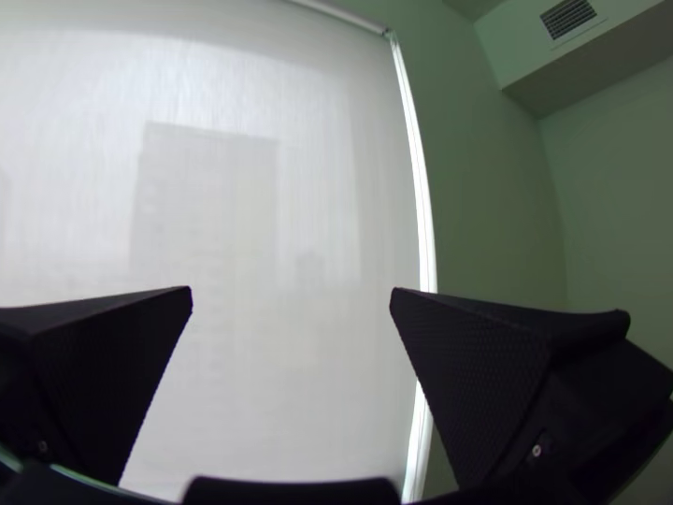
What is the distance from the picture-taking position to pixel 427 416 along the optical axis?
599mm

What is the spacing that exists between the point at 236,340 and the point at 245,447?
176 millimetres

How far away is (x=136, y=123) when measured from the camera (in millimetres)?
362

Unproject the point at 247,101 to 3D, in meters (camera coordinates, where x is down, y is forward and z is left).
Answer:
(-0.240, 0.458, 0.139)

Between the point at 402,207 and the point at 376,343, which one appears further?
the point at 402,207

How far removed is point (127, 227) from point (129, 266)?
5.1cm

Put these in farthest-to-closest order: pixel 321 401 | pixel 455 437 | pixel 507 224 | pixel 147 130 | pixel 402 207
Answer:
pixel 507 224
pixel 402 207
pixel 321 401
pixel 147 130
pixel 455 437

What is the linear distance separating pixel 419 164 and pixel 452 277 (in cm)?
25.8

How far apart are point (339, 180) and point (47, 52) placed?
21.94 inches

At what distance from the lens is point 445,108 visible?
2.483ft

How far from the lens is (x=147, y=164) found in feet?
1.212

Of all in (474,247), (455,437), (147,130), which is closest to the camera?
(455,437)

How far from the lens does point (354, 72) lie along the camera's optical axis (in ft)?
1.948

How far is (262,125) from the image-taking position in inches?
18.49

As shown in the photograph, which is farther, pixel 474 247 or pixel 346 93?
pixel 474 247

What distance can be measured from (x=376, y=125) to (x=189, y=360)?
53.6 cm

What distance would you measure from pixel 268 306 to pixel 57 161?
369mm

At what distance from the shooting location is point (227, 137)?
437mm

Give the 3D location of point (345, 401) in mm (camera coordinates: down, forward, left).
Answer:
(255, 508, -21)

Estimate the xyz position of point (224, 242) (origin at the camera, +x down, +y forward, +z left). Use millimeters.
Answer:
(-12, 425, 153)

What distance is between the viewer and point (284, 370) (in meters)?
0.456

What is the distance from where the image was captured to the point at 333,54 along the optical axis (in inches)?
22.42

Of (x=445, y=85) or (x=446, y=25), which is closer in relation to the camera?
(x=445, y=85)
